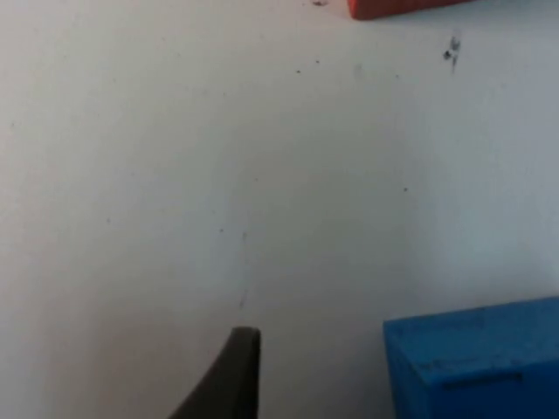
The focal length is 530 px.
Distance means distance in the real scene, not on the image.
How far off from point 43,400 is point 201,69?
0.332ft

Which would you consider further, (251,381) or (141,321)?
(141,321)

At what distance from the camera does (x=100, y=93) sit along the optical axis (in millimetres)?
148

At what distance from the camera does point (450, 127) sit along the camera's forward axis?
143 millimetres

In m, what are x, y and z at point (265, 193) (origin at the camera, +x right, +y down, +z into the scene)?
(-0.004, -0.009, 0.145)

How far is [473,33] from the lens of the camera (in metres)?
0.143

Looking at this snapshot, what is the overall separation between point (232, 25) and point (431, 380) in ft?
0.342

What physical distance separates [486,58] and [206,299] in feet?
0.325

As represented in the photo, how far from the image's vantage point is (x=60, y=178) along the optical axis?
148 mm

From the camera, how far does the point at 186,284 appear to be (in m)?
0.146

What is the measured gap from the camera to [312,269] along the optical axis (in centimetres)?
14.4

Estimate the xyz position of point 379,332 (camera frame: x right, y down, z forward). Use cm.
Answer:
(2.7, 2.9, 14.3)

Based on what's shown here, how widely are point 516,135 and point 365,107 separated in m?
0.040

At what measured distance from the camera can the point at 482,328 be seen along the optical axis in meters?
0.121

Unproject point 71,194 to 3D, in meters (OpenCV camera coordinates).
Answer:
(-0.057, -0.008, 0.148)

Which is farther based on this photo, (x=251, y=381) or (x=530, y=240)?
(x=530, y=240)

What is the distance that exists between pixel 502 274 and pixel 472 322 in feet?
0.070

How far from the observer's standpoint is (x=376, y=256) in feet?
0.471

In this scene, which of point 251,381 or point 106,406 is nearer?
point 251,381

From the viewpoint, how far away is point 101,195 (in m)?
0.148
